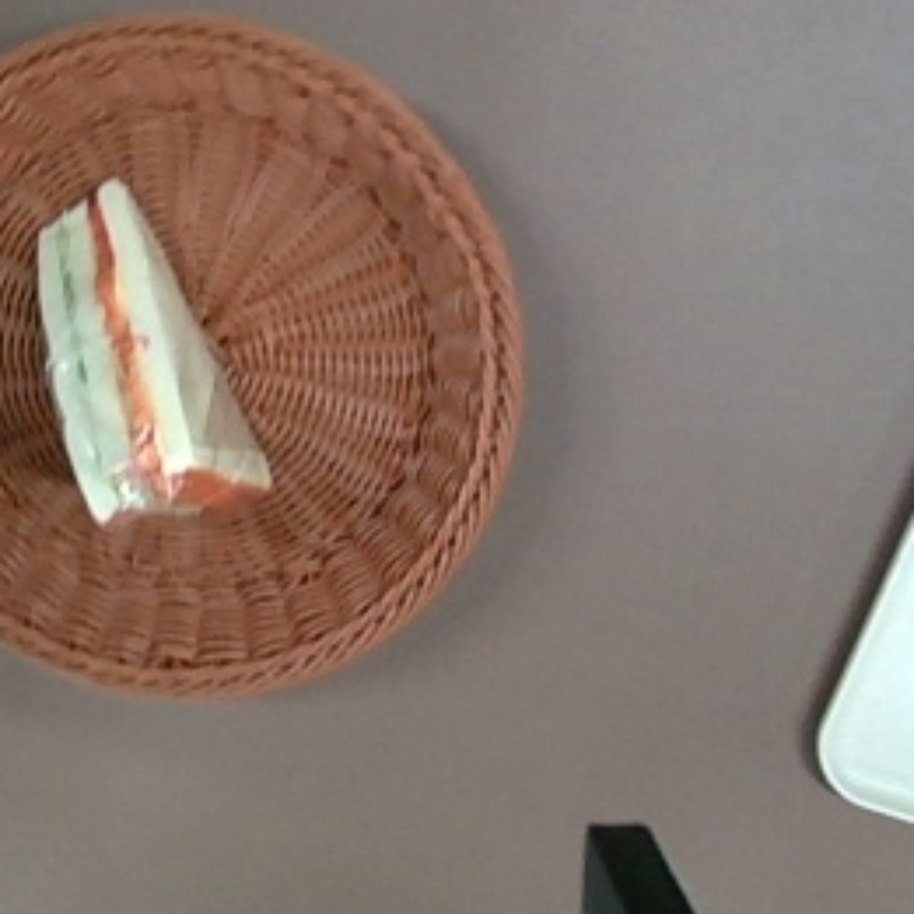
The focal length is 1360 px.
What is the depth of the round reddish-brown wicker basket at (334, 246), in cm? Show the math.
True span ≈ 29.0 cm
Edges: (178, 19), (178, 695)
Span in the image = 695 − 19 = 676 px
Depth = focal length × true span / span in the image = 1360 × 29.0 / 676 = 58.3 cm
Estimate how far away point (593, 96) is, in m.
0.592
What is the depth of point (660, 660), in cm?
64.5
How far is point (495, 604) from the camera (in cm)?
64.4
